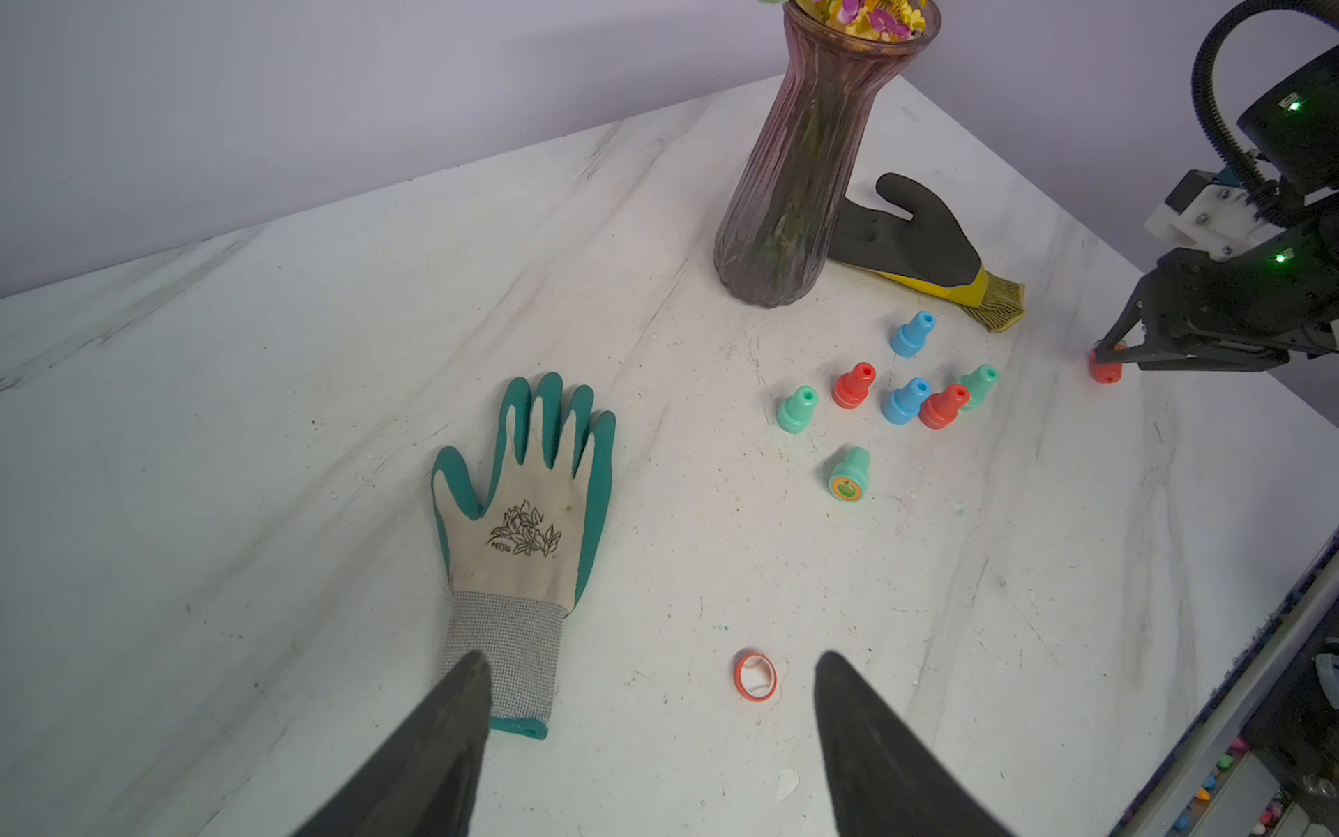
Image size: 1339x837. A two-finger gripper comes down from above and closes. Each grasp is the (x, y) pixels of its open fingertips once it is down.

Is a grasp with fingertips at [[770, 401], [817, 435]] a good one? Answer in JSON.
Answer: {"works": true}

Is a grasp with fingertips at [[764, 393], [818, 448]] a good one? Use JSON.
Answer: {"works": true}

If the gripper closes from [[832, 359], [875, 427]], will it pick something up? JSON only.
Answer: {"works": true}

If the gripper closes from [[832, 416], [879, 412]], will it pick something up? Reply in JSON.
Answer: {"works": false, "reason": "slips"}

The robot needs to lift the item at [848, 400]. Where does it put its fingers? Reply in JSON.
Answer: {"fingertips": [[826, 375], [871, 411]]}

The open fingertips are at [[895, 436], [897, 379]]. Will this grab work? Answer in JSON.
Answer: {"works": true}

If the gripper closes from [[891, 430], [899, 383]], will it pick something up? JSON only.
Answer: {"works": true}

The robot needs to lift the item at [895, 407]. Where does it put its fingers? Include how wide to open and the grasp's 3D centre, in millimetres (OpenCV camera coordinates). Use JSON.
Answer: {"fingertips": [[876, 398], [923, 414]], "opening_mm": 41, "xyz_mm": [206, -5, 402]}

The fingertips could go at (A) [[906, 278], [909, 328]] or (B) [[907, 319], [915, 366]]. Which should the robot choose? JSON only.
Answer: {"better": "B", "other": "misses"}

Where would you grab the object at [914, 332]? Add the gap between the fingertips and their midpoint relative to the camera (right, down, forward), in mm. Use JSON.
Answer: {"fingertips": [[886, 326], [928, 359]], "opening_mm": 46, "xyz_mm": [230, -61, 435]}

